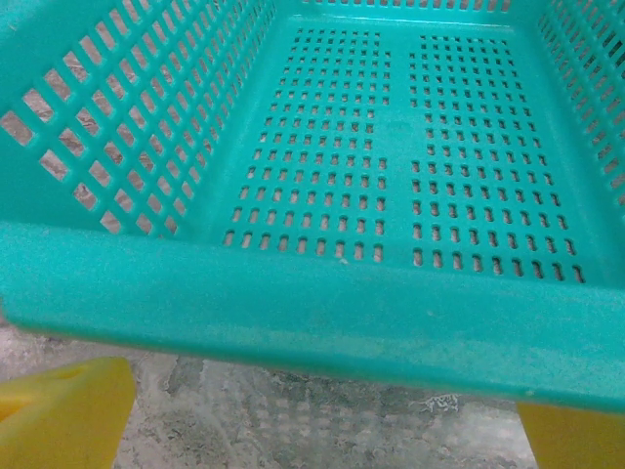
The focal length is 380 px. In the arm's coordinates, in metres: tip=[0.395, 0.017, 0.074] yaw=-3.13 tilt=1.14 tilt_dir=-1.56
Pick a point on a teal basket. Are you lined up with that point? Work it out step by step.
Teal basket: pixel (312, 327)
Where the gripper would land if lowered vertically: (322, 379)
Error right in the picture ≈ -0.001 m
Error up in the picture ≈ -0.006 m, after correcting for the viewing angle (in raw pixels, the point is above the landing spot)
Picture right, in the arm's axes = (cos(yaw), sin(yaw)) = (cos(-3.13), sin(-3.13)) = (-1.000, -0.012)
Picture up, in the arm's axes = (-sin(yaw), cos(yaw)) = (0.012, -1.000)
Move = error right · picture right + error up · picture up = -0.001 · (-1.000, -0.012) + (-0.006) · (0.012, -1.000) = (0.001, 0.006) m
New position = tip + move = (0.395, 0.017) + (0.001, 0.006) = (0.396, 0.023) m
Length of the move = √(0.001² + 0.006²) = 0.006 m
Lined up (within 0.02 m)? 0.006 < 0.02, so yes
